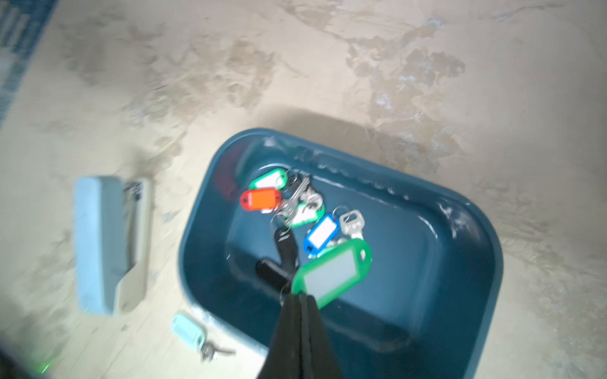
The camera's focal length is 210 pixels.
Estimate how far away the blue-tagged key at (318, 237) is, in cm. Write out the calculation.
Actual size ≈ 4.6 cm
Edge pixels: (305, 252), (334, 220)
Size in the image = sqrt((334 - 305)^2 + (252 - 220)^2) = 43 px
Distance = focal length * actual size / size in the image = 210 * 4.6 / 43 = 22.5 cm
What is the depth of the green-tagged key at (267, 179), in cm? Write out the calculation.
Actual size ≈ 3.8 cm
Edge pixels: (256, 179), (287, 179)
Size in the image = 287 - 256 = 31 px
Distance = focal length * actual size / size in the image = 210 * 3.8 / 31 = 25.7 cm
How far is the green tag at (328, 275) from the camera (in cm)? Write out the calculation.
Actual size ≈ 3.7 cm
Edge pixels: (303, 292), (369, 248)
Size in the image = sqrt((369 - 303)^2 + (292 - 248)^2) = 79 px
Distance = focal length * actual size / size in the image = 210 * 3.7 / 79 = 9.8 cm
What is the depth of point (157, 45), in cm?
32.0
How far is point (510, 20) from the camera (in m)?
0.232
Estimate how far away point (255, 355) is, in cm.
23.8
